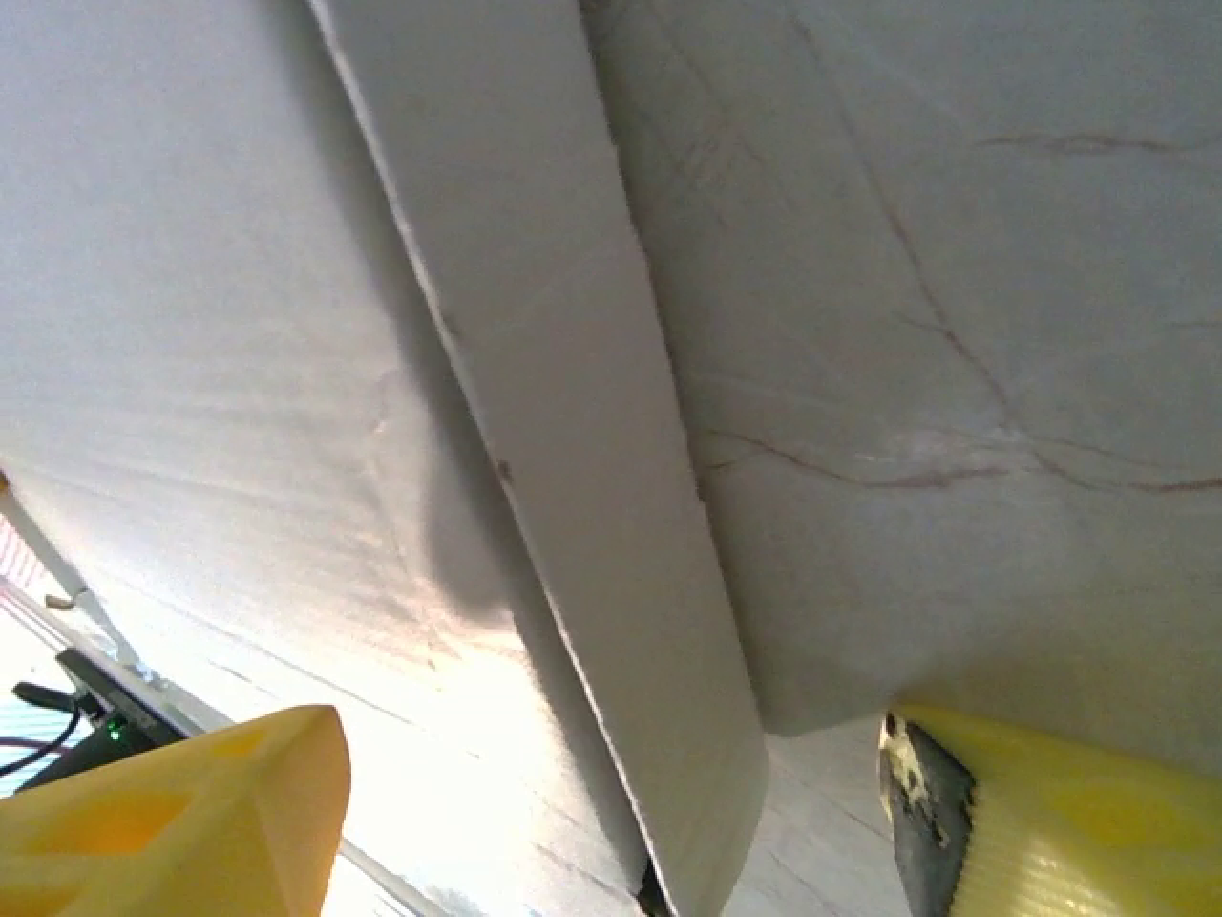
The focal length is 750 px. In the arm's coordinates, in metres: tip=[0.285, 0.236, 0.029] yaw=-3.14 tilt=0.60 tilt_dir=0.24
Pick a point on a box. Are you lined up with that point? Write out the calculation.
Box: pixel (556, 383)
Going straight down, the gripper lands at: (614, 744)
Error right in the image: about -0.006 m
Error up in the image: about 0.049 m
Image right, in the arm's axes = (cos(yaw), sin(yaw)) = (cos(-3.14), sin(-3.14)) = (-1.000, -0.002)
Image up, in the arm's axes = (-sin(yaw), cos(yaw)) = (0.002, -1.000)
Move = error right * image right + error up * image up = -0.006 * (-1.000, -0.002) + 0.049 * (0.002, -1.000) = (0.006, -0.049) m
New position = tip + move = (0.285, 0.236) + (0.006, -0.049) = (0.291, 0.187) m
Distance to move = sqrt(0.006^2 + (-0.049)^2) = 0.049 m
Lined up (within 0.02 m)? 0.049 >= 0.02, so no
